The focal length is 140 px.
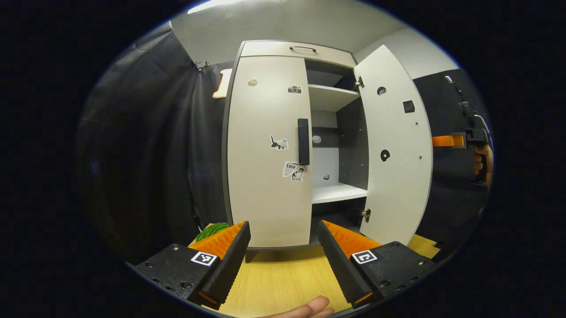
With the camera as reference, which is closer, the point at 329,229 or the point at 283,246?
the point at 329,229

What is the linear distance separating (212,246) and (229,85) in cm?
46.0

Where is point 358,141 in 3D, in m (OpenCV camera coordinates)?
(0.317, -0.095, 0.521)

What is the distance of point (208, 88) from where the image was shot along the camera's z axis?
2.362 ft

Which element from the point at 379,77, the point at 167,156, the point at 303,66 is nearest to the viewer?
the point at 379,77

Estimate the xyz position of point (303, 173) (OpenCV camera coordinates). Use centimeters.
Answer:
(5.9, 3.9, 39.9)

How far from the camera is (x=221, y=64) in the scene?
0.728 metres

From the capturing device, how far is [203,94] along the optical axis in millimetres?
717

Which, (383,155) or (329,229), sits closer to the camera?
(329,229)

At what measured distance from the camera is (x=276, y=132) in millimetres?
385

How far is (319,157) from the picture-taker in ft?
2.327

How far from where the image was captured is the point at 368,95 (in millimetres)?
392

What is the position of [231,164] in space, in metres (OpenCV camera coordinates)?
(-0.142, 0.010, 0.373)

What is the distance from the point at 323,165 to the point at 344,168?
113 millimetres

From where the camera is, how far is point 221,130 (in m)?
0.743

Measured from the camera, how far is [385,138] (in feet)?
1.166

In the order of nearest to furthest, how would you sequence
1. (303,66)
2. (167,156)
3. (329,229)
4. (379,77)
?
(329,229)
(379,77)
(303,66)
(167,156)

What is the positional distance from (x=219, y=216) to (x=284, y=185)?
0.635m

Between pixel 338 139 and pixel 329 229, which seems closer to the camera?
pixel 329 229

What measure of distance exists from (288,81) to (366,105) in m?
0.301

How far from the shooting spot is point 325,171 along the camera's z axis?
0.719m

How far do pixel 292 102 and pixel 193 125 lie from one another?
2.180ft

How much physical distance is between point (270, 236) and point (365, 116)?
0.583 meters
